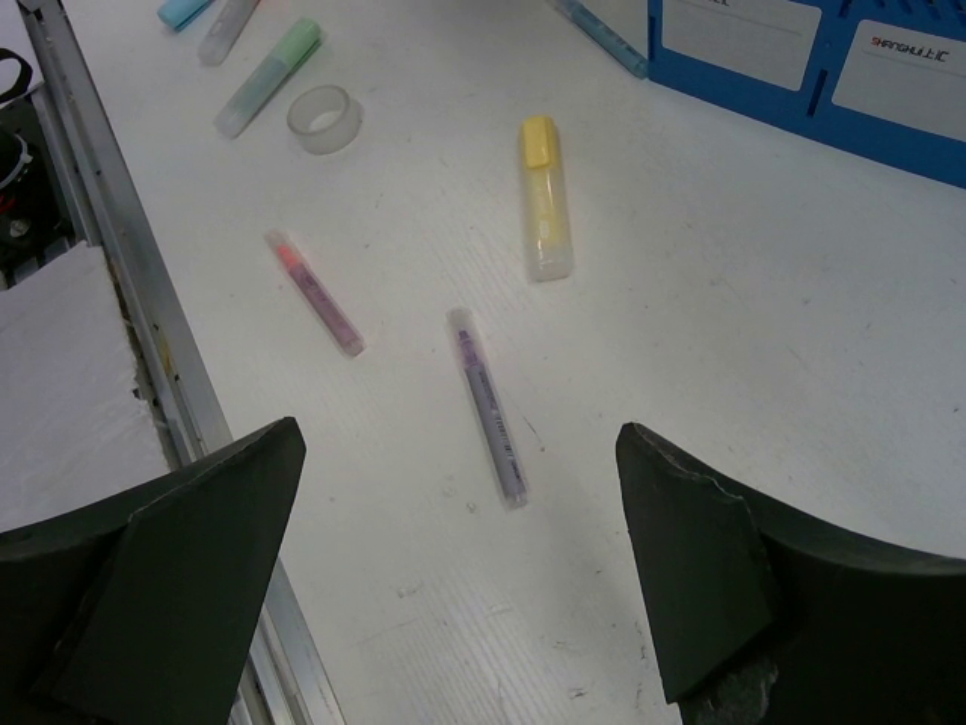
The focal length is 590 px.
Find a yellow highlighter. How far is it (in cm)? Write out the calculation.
Location: (548, 225)
Endpoints: (527, 200), (565, 195)
Size in pixels = sqrt((565 - 527)^2 + (200 - 195)^2) = 38 px
Physical size ≈ 2.4 cm
Distance = focal length * physical size / size in pixels = 590 * 2.4 / 38 = 37.3 cm
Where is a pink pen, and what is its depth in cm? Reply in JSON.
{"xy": [350, 340], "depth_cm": 36.0}
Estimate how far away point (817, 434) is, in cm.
28.3
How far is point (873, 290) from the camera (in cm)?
30.2
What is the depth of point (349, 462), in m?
0.338
